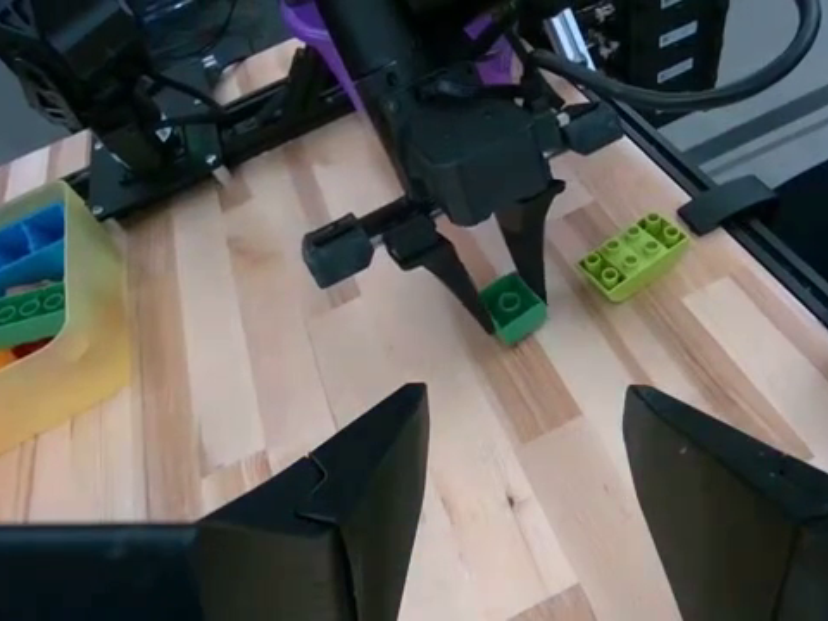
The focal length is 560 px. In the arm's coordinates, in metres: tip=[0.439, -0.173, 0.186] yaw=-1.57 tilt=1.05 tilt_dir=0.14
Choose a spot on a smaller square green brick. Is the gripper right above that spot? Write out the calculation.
Smaller square green brick: at (514, 304)
Going straight down, the gripper lands at: (606, 613)
Offset right in the image ~ -0.031 m
Offset up in the image ~ 0.166 m
Image right, in the arm's axes = (cos(yaw), sin(yaw)) = (cos(-1.57), sin(-1.57)) = (0.001, -1.000)
Image up, in the arm's axes = (-sin(yaw), cos(yaw)) = (1.000, 0.001)
Move = offset right * image right + offset up * image up = -0.031 * (0.001, -1.000) + 0.166 * (1.000, 0.001) = (0.166, 0.031) m
Goal = tip + move = (0.439, -0.173) + (0.166, 0.031) = (0.605, -0.142) m
Distance to move = sqrt(0.166**2 + 0.031**2) = 0.169 m
Lined up (within 0.02 m)? 0.169 >= 0.02, so no
